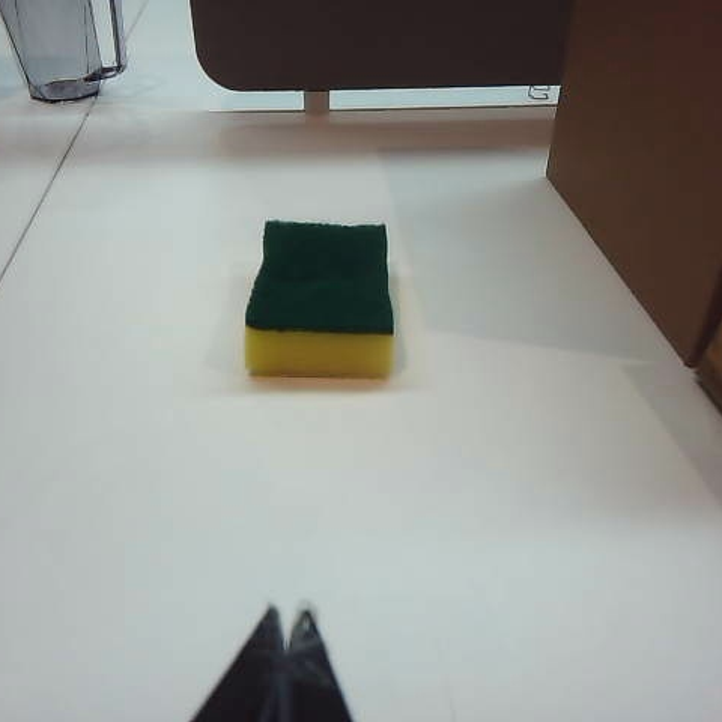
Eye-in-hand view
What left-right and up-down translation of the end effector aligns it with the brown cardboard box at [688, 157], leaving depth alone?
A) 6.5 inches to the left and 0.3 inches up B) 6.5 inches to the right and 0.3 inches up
B

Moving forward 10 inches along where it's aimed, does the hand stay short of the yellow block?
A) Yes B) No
B

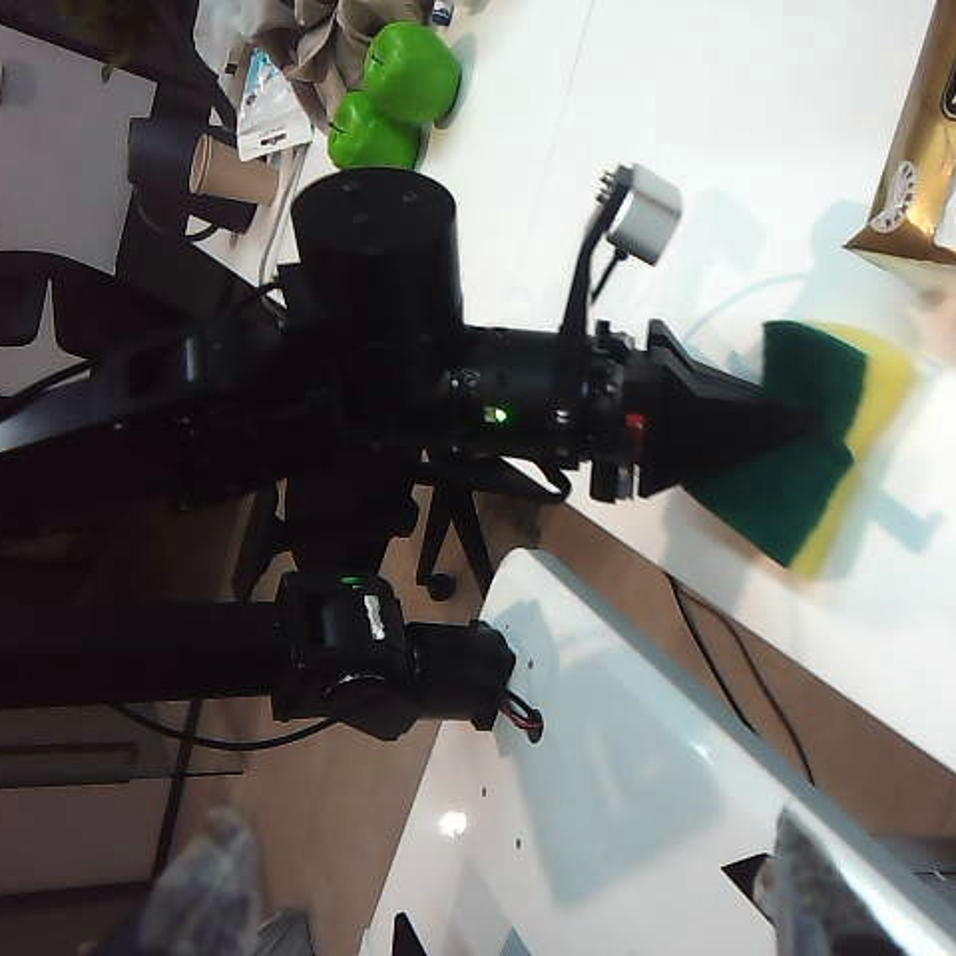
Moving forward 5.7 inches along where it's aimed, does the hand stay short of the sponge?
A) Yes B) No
A

